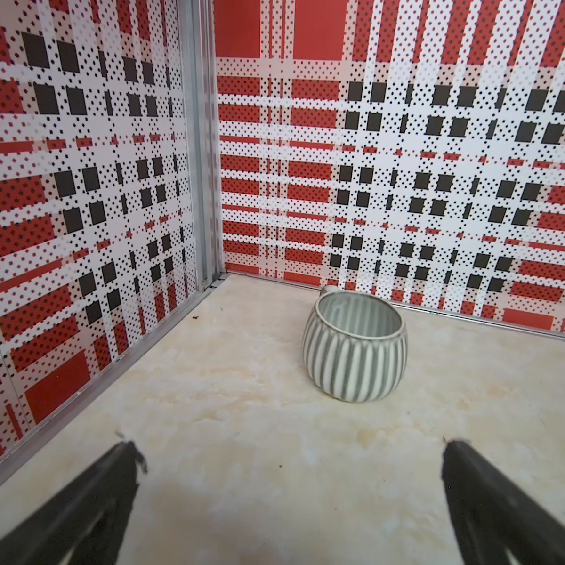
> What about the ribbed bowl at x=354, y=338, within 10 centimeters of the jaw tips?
No
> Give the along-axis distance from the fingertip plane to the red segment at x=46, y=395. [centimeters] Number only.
17.9
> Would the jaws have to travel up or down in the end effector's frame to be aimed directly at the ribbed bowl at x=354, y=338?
down
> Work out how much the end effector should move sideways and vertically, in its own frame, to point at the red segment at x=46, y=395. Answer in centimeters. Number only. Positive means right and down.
[-25.0, 15.9]
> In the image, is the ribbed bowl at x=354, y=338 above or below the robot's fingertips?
Above
